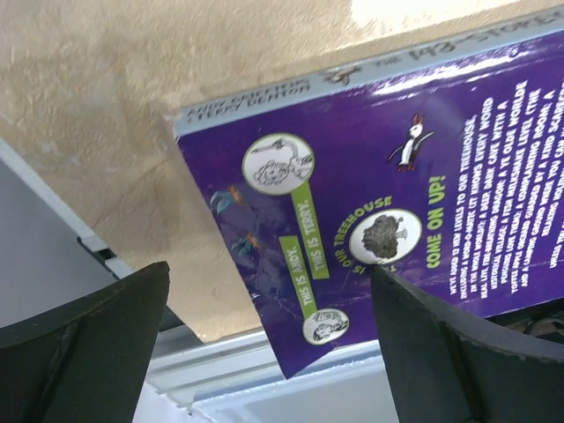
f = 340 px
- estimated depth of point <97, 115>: 0.11 m
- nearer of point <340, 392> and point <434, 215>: point <434, 215>
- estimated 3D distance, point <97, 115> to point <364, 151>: 0.09 m
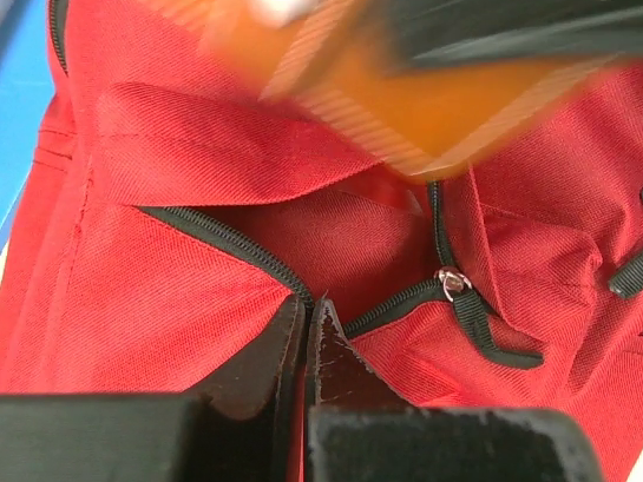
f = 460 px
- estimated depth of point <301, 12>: 0.08 m
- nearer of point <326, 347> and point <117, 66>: point <326, 347>
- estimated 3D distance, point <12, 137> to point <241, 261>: 0.26 m
